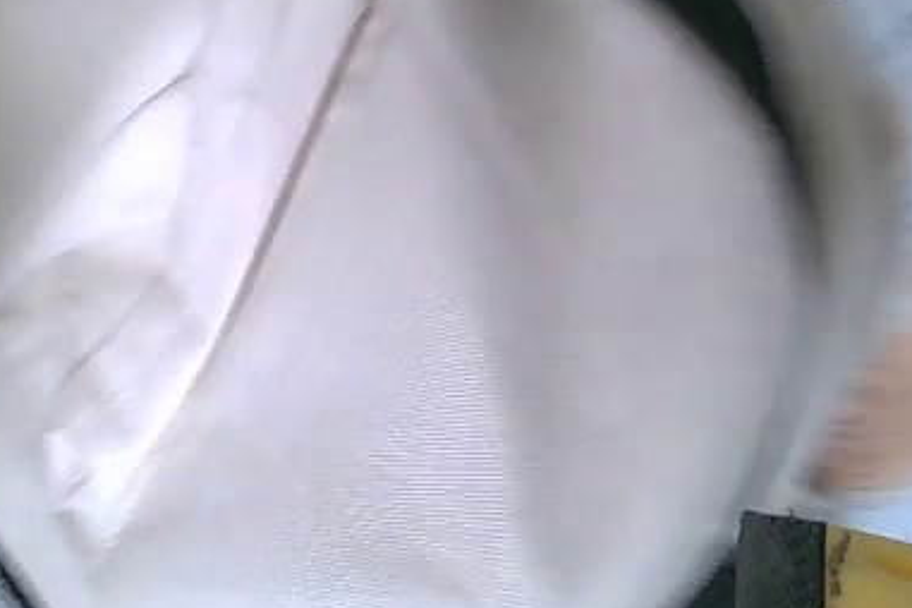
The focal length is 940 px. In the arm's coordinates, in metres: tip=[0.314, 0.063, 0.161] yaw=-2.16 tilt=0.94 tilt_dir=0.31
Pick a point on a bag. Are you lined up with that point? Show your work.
Bag: at (422, 245)
Going straight down, the gripper lands at: (791, 445)
Error right in the picture ≈ -0.085 m
Error up in the picture ≈ 0.039 m
Picture right, in the arm's axes = (cos(yaw), sin(yaw)) = (cos(-2.16), sin(-2.16)) = (-0.556, -0.831)
Picture up, in the arm's axes = (-sin(yaw), cos(yaw)) = (0.831, -0.556)
Move = error right × picture right + error up × picture up = -0.085 × (-0.556, -0.831) + 0.039 × (0.831, -0.556) = (0.080, 0.049) m
Goal = tip + move = (0.314, 0.063) + (0.080, 0.049) = (0.394, 0.112) m
Distance to move = √(0.080² + 0.049²) = 0.094 m
Lined up (within 0.02 m)? 0.094 ≥ 0.02, so no
